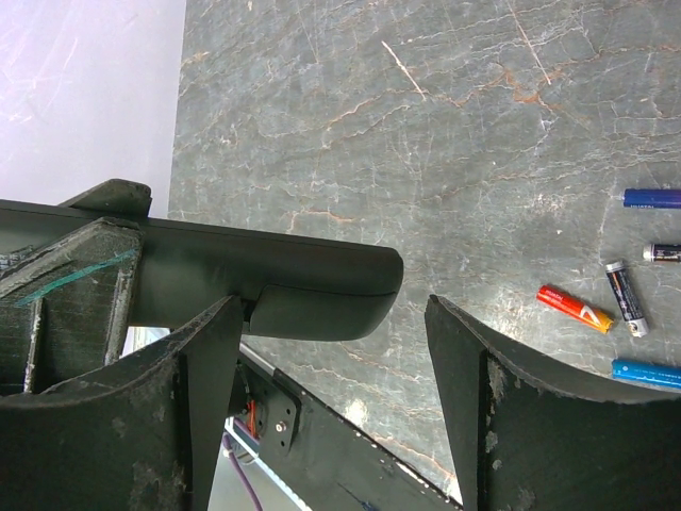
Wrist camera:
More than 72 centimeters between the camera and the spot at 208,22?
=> Nope.
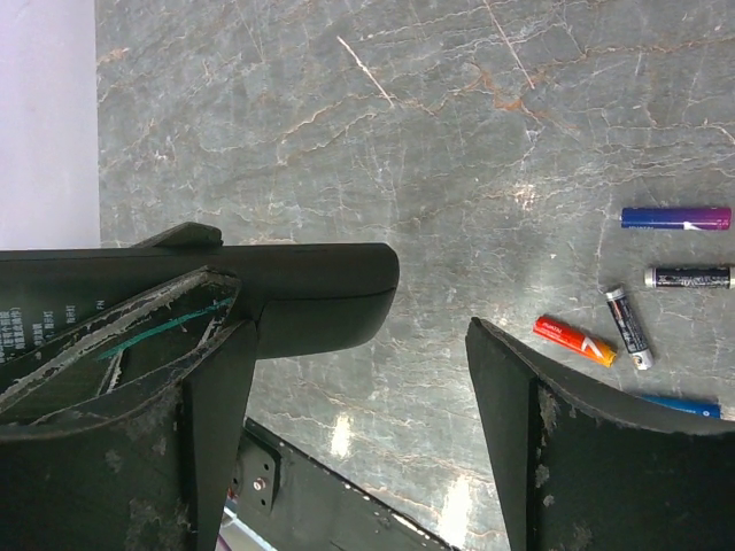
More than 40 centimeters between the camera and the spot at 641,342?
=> Nope.
